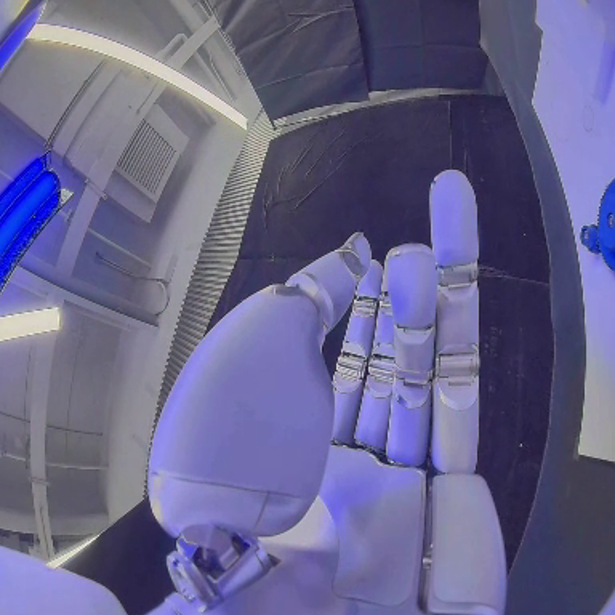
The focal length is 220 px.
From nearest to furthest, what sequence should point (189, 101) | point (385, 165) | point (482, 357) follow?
point (482, 357)
point (385, 165)
point (189, 101)

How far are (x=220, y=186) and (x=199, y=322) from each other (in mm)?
960

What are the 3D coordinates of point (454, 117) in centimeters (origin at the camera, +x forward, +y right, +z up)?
(74.4, 68.6, 72.9)

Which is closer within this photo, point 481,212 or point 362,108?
point 481,212

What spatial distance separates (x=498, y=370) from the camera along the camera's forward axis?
1.720 ft

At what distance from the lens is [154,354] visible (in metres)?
1.440

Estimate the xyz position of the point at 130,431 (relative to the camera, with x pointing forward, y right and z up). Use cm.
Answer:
(134.0, -148.9, -81.4)

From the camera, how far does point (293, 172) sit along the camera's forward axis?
1.122m

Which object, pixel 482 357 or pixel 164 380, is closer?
pixel 482 357

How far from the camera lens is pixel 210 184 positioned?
1.719 m

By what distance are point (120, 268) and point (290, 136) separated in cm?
171.4

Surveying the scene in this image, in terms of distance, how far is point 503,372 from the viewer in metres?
0.513

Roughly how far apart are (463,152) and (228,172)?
165.9cm

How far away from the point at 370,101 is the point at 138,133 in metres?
1.904

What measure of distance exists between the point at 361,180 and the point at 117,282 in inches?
81.83

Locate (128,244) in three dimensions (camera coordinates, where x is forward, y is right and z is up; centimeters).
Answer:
(155.6, -162.0, 47.5)

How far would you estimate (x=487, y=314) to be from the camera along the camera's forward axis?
0.596 m

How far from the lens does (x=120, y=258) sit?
5.019 ft

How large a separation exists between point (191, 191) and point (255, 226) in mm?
1179

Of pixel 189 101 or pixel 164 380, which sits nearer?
pixel 164 380

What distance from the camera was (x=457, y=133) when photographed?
2.365 ft

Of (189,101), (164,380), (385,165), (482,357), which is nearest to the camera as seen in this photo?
(482,357)

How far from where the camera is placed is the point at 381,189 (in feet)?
2.726
